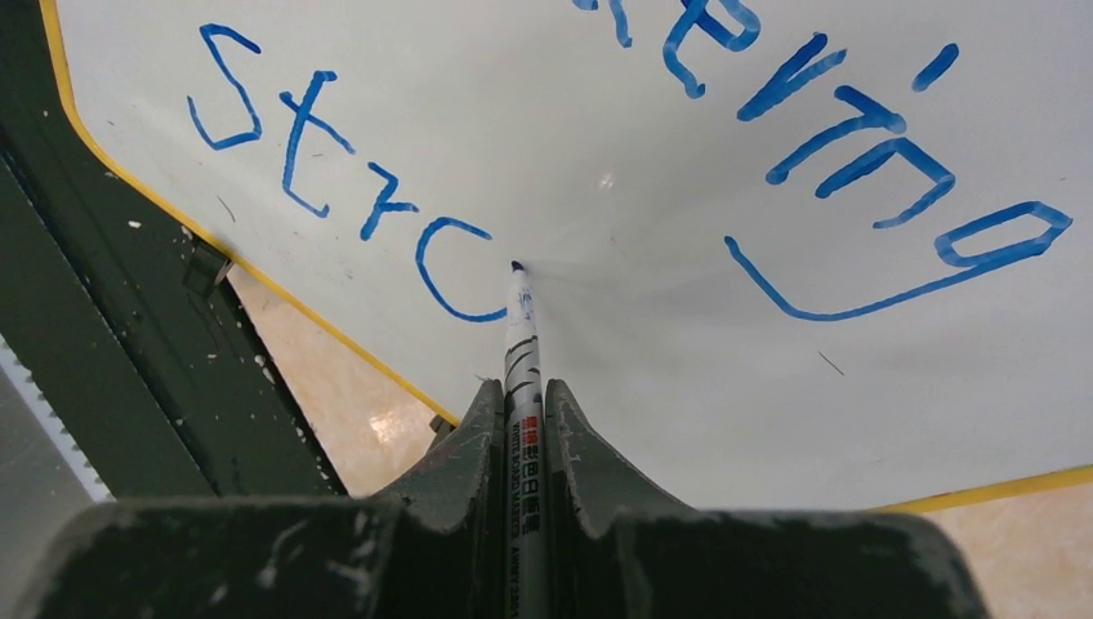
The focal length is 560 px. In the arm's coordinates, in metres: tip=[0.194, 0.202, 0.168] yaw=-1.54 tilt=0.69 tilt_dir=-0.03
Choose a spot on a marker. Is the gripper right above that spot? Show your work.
Marker: pixel (529, 589)
Where the gripper would land: (522, 299)
Offset right in the image ≈ -0.003 m
Offset up in the image ≈ -0.010 m
Image right, in the arm's axes = (cos(yaw), sin(yaw)) = (cos(-1.54), sin(-1.54)) = (0.031, -1.000)
Image up, in the arm's axes = (-sin(yaw), cos(yaw)) = (1.000, 0.031)
Move = offset right × image right + offset up × image up = -0.003 × (0.031, -1.000) + (-0.010) × (1.000, 0.031) = (-0.010, 0.003) m
Goal = tip + move = (0.194, 0.202) + (-0.010, 0.003) = (0.184, 0.205) m
Length of the move = √((-0.010)² + 0.003²) = 0.010 m
Lined up (within 0.02 m)? 0.010 < 0.02, so yes
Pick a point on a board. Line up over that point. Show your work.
Board: pixel (776, 179)
Where the gripper would land: (522, 299)
Offset right in the image ≈ 0.059 m
Offset up in the image ≈ 0.056 m
Image right, in the arm's axes = (cos(yaw), sin(yaw)) = (cos(-1.54), sin(-1.54)) = (0.031, -1.000)
Image up, in the arm's axes = (-sin(yaw), cos(yaw)) = (1.000, 0.031)
Move = offset right × image right + offset up × image up = 0.059 × (0.031, -1.000) + 0.056 × (1.000, 0.031) = (0.058, -0.057) m
Goal = tip + move = (0.194, 0.202) + (0.058, -0.057) = (0.252, 0.145) m
Length of the move = √(0.058² + (-0.057)²) = 0.081 m
Lined up before the move (within 0.02 m)? 0.081 ≥ 0.02, so no
